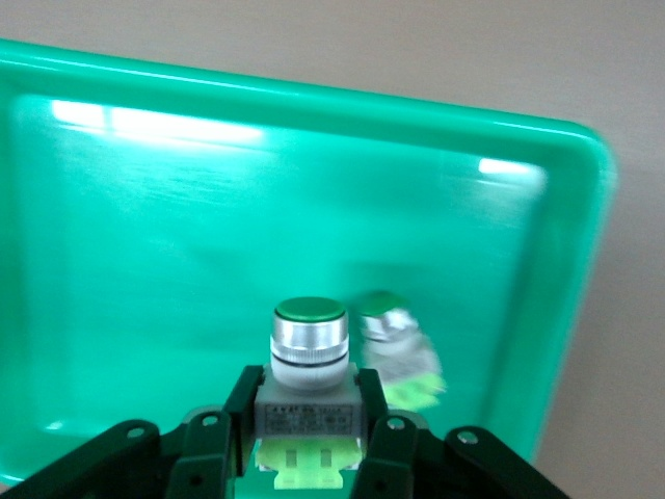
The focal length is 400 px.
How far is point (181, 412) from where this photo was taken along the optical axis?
259mm

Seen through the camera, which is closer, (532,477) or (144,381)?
(532,477)

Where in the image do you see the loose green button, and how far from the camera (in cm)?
(400, 359), 22.1 cm

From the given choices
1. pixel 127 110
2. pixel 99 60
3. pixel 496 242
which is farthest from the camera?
pixel 496 242

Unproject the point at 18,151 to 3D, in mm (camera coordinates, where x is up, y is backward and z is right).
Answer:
(55, -215, -171)

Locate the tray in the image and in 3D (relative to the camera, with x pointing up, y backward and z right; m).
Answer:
(156, 260), at (-0.004, -0.233, -0.104)

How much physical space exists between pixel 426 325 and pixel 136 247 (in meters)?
0.18

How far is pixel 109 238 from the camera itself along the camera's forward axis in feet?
0.75

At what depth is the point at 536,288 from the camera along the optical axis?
23.7cm

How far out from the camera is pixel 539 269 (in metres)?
0.23

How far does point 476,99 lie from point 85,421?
0.31 m

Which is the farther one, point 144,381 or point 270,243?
point 144,381

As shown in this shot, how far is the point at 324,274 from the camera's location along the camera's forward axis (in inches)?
9.40

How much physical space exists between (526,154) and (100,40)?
0.757 feet

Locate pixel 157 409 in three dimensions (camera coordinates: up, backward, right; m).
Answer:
(-0.100, -0.258, -0.115)

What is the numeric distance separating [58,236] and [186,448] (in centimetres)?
18.4

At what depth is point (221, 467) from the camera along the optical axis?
0.09 meters

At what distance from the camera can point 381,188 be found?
22.7 centimetres

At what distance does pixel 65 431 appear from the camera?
261 millimetres
